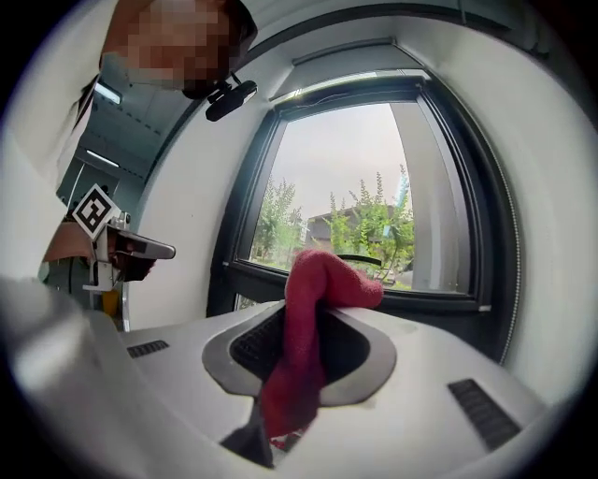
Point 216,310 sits 0.420 m from the camera.
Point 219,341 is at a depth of 0.042 m.
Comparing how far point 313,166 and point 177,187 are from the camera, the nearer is point 177,187.
